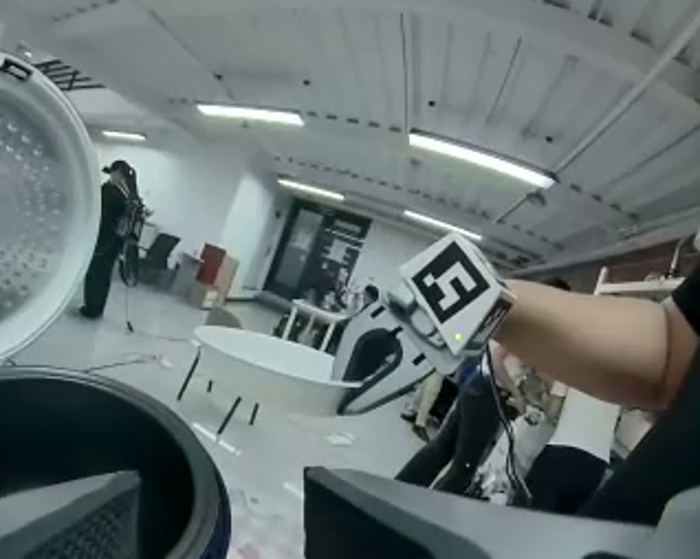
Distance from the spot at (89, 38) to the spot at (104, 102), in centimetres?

About 161.7 cm

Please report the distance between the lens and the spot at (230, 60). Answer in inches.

About 112.8 in

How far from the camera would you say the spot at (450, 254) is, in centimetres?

About 30.7 cm

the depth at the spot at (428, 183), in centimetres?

About 492.3 cm

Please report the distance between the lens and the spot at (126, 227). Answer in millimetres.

About 2634 mm

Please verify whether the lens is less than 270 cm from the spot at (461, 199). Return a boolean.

False

